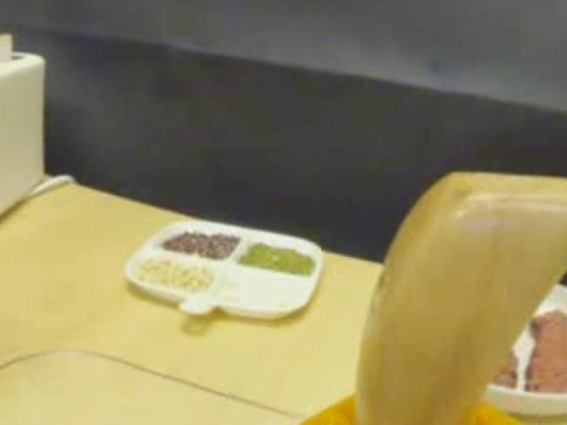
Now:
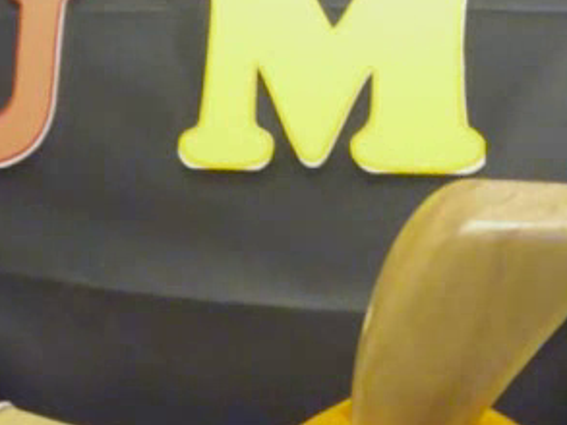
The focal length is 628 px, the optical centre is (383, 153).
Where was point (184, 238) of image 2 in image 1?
[308, 7]
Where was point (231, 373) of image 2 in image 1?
[329, 160]
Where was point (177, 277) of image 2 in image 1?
[294, 50]
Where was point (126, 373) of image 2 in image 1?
[211, 155]
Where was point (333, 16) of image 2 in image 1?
out of view
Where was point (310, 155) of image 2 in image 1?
out of view
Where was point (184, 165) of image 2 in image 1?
out of view
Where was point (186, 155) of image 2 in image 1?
out of view
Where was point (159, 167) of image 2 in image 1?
out of view
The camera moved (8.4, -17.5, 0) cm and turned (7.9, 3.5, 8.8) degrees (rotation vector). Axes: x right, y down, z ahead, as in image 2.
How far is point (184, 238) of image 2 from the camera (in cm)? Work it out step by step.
Match in image 1: (308, 7)
Lens distortion: too large to triangulate
Estimated depth ≈ 67.8 cm
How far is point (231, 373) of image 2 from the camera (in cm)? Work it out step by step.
Match in image 1: (329, 160)
Lens distortion: too large to triangulate
Estimated depth ≈ 67.1 cm
